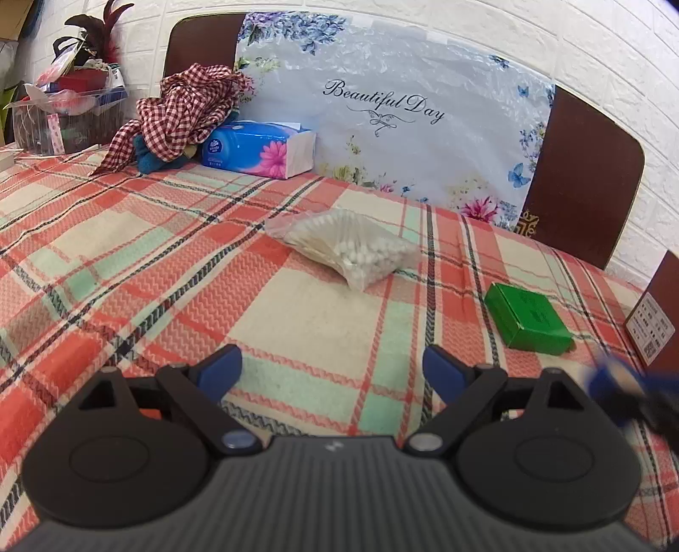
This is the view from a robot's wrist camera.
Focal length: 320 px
Operator: What's the depth of the spot at (453, 236) in this frame?
Robot: 33.3 cm
Operator: Which one is more distant from the lens: the spot at (576, 276) or the spot at (101, 141)?
Robot: The spot at (101, 141)
Operator: What is the true 3D distance from the spot at (453, 236) to the spot at (473, 277)?
Robot: 8.4 cm
Operator: How much distance separates the camera from the spot at (171, 259)?
Robot: 20.3 cm
Operator: Next: the spot at (115, 227) or the spot at (328, 321), which is closer to the camera?
Robot: The spot at (328, 321)
Operator: How far is it from the spot at (101, 141) over to the spot at (115, 227)?
Robot: 40.1 cm
